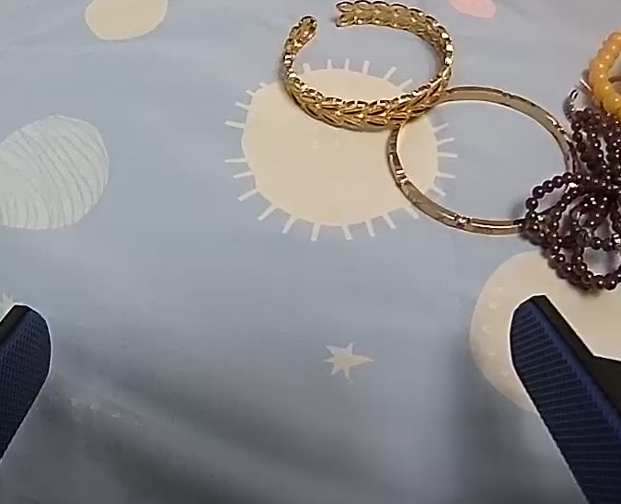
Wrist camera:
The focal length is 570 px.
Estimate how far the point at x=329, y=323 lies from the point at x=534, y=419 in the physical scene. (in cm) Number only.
5.9
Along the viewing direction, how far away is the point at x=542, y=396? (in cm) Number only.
10.4
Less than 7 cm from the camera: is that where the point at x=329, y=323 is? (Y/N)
N
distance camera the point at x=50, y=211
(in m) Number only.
0.160
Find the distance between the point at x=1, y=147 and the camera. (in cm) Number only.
17.0
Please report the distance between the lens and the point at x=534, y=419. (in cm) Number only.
13.3
